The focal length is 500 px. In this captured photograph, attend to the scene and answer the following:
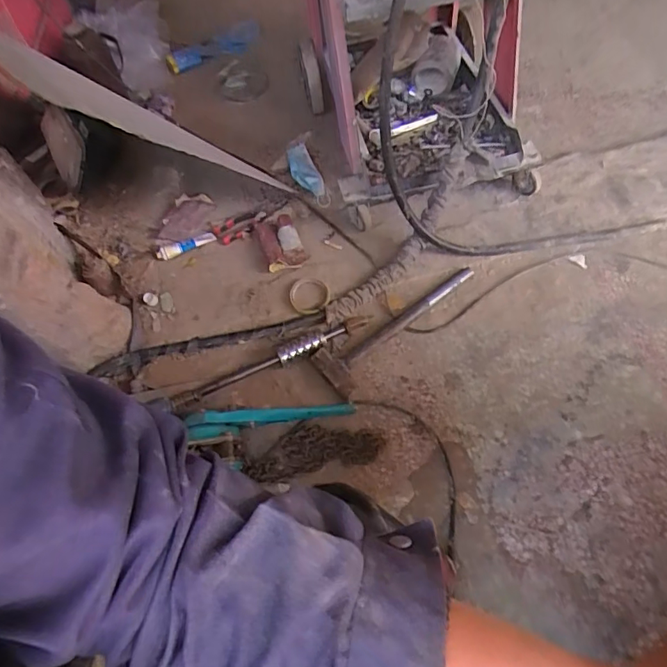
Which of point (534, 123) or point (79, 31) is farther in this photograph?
point (79, 31)

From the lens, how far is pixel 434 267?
3.595 feet

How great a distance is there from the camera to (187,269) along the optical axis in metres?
1.168

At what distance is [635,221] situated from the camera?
1.108 m

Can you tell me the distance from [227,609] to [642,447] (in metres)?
0.884

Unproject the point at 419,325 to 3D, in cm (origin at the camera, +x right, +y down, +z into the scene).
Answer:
(18.0, -1.7, 103.4)

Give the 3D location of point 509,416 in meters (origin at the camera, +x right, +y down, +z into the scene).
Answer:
(0.330, 0.156, 0.931)

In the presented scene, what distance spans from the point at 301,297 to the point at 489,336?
15.88 inches

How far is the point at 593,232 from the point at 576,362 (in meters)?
0.336

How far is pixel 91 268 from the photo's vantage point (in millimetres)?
1100

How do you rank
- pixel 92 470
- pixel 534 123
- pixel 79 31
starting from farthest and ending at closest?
pixel 79 31 → pixel 534 123 → pixel 92 470

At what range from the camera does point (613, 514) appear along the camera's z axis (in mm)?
838

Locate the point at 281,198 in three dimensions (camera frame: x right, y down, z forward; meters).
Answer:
(-0.132, -0.346, 1.265)

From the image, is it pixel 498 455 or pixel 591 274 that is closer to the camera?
pixel 498 455

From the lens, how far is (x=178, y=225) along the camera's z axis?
1.269m

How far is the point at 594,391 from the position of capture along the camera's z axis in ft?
3.115

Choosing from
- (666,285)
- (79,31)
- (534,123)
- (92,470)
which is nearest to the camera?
(92,470)

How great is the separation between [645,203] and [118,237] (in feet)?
4.189

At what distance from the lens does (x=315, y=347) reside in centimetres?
100.1

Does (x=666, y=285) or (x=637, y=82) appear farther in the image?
(x=637, y=82)

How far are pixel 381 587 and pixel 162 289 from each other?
40.34 inches

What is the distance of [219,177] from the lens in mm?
1364

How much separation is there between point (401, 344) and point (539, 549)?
1.451 feet
